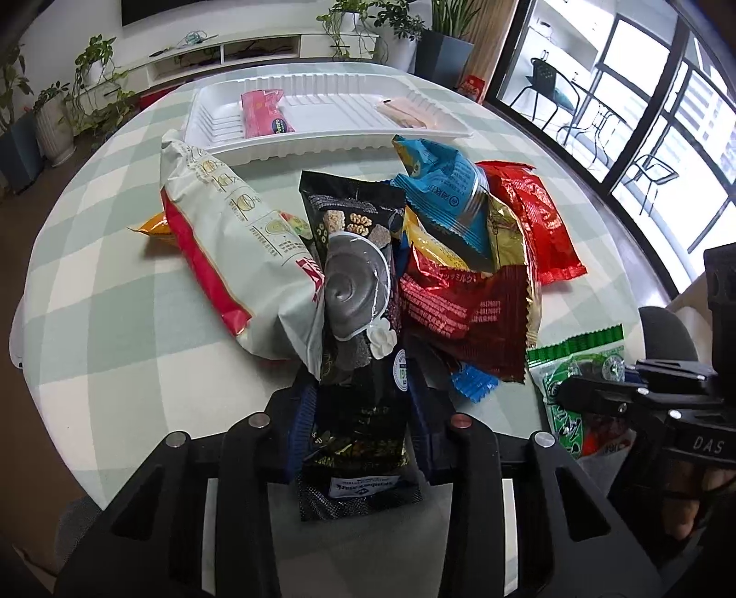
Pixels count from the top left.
- Need depth of the point at 557,339 from the camera. Measure in m. Answer in a sentence.
- The point at 557,339 sits about 0.177 m away.
- The point at 296,186 or the point at 208,336: which one is nearer the camera? Answer in a sentence.
- The point at 208,336 is closer to the camera.
- Is the point at 233,415 less than 0.074 m away from where the picture was taken?
- No.
- Measure the point at 557,339 to the point at 208,336, straight line. Measure in m. Tell me briefly.
- 0.238 m
- Let me know whether the point at 258,456 is farther from the camera than 0.03 m.
- Yes.
- Estimate depth: the point at 342,220. Measure in m. Answer in a sentence.
- It's 0.117 m away.
- Could you estimate how far the point at 573,396 is from the camera (m)? Tell me briefly.
- Depth: 0.127 m.
